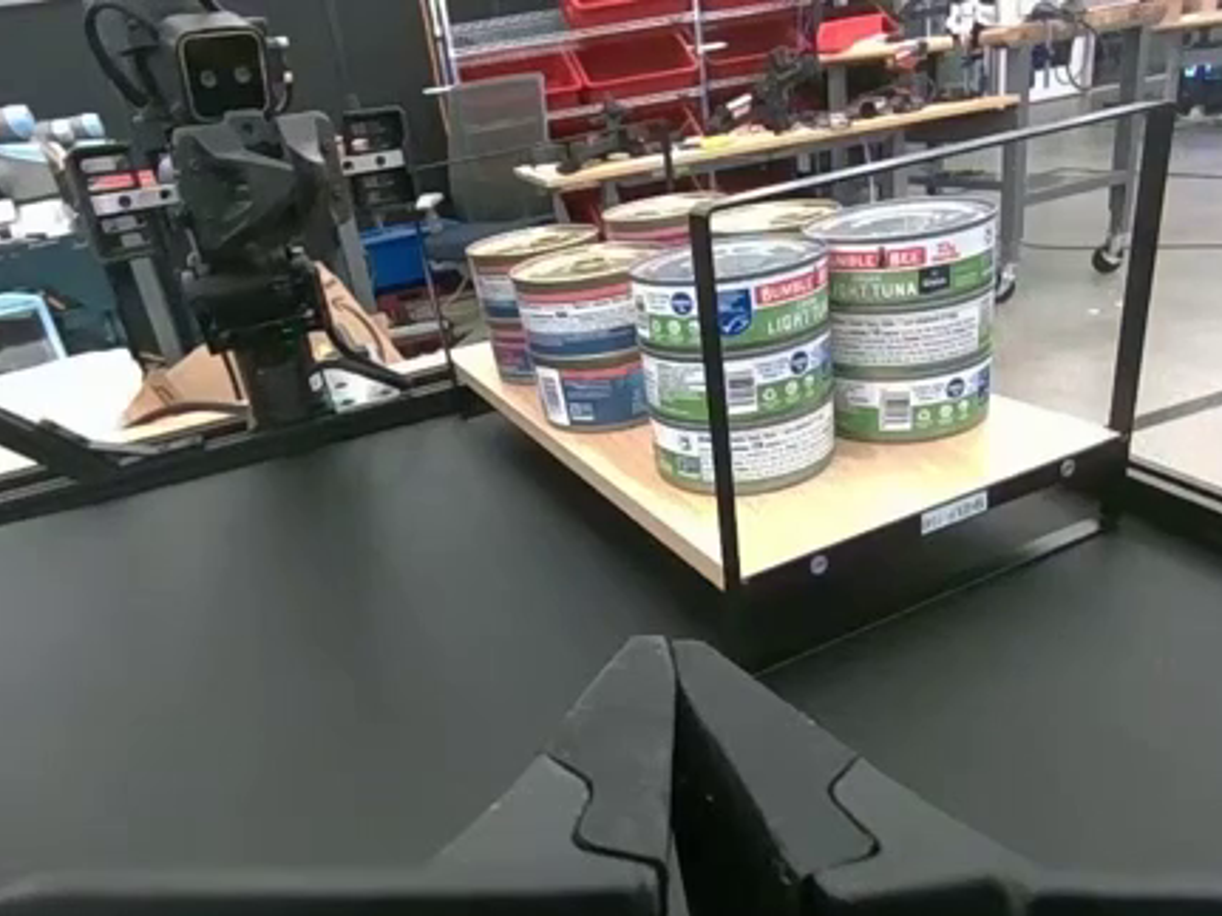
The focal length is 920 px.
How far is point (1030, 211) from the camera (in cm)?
410.1
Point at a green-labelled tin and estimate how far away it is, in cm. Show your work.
Position in the image: (911, 409)
Edge pixels: (838, 413), (987, 393)
Apparent size = √((987 - 838)² + (413 - 393)²) = 150 px
Physical size ≈ 6.8 cm
Depth = focal length · physical size / apparent size = 920 · 6.8 / 150 = 41.7 cm
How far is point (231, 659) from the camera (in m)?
0.431
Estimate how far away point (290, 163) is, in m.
0.462
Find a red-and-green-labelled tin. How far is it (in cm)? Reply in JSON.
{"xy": [911, 245], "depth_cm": 38.2}
